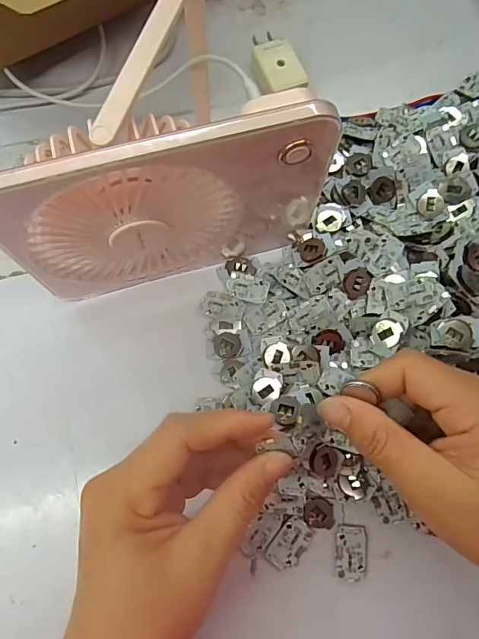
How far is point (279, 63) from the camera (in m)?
0.345
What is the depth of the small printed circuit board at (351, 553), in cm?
26.7
